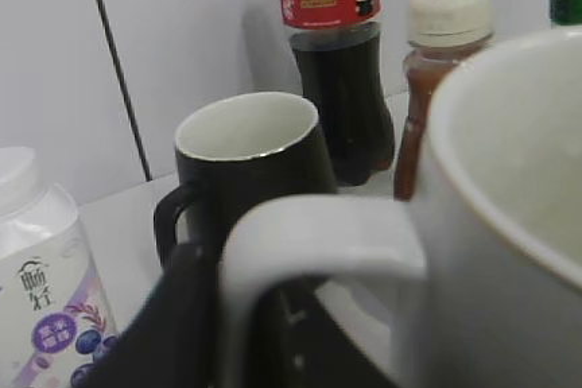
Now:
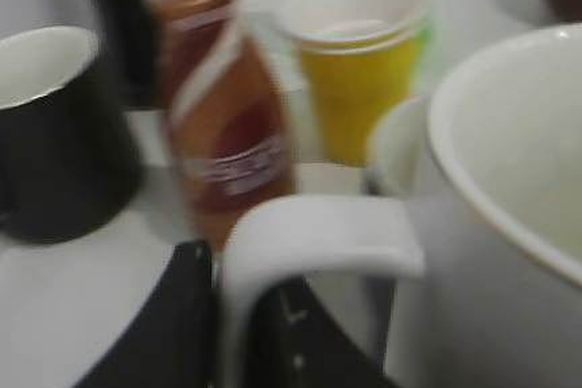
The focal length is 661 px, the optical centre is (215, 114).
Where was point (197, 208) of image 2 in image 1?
hidden
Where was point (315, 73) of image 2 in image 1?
hidden
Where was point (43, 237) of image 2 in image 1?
hidden
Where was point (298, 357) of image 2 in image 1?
on the gripper
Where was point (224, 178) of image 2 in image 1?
hidden
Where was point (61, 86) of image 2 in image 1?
[289, 146]
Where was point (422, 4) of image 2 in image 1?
out of view
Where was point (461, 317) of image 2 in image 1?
on the gripper
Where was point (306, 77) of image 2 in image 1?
hidden
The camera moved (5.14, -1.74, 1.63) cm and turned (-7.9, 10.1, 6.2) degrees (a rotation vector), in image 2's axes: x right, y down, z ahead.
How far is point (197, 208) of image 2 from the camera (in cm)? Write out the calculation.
Same point in image 1: hidden, so can't triangulate
Estimated depth ≈ 30.1 cm
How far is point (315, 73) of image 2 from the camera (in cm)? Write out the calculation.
Same point in image 1: hidden, so can't triangulate
Estimated depth ≈ 32.4 cm
